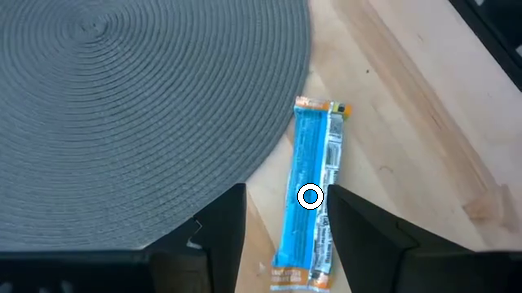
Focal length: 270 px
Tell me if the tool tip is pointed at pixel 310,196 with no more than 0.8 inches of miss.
no
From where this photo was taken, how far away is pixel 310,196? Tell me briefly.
The depth is 7.1 inches.
